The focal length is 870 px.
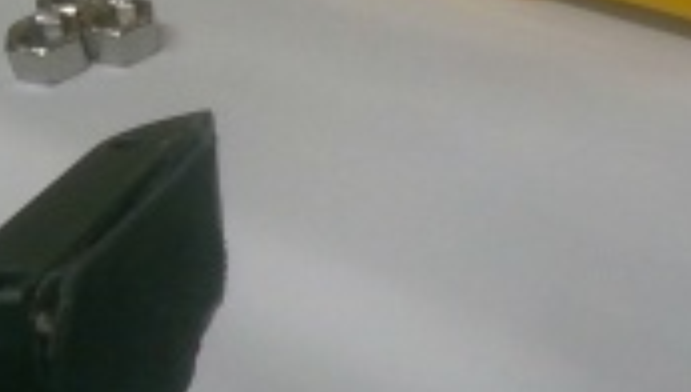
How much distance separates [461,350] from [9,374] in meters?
0.134

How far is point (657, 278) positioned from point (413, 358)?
61 mm

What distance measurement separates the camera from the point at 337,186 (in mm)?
230

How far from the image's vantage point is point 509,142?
23.6 cm

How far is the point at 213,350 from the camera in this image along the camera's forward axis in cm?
19.9

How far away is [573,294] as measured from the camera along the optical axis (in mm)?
199

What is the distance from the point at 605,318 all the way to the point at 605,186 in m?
0.042

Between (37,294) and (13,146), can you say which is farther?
(13,146)

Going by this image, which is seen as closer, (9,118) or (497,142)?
(497,142)

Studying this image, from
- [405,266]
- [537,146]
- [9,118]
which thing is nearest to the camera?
[405,266]

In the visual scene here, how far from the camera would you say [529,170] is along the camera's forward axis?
22.8 centimetres

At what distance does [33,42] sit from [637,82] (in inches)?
7.11

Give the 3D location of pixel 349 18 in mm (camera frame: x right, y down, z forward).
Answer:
(2, -58, 283)

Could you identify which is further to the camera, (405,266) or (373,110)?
(373,110)

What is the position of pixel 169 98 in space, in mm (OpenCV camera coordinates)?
(-50, -29, 261)

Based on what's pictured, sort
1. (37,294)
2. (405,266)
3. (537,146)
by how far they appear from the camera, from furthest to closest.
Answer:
(537,146), (405,266), (37,294)

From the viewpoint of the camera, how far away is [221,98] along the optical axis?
0.259m

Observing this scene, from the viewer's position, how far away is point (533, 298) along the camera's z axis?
0.200 m

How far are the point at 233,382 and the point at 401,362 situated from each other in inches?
1.40

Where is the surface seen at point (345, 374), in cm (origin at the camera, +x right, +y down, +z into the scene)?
(0.1, 3.8, 19.2)

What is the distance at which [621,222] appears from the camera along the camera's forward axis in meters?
0.213

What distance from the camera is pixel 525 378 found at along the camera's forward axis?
0.186 metres
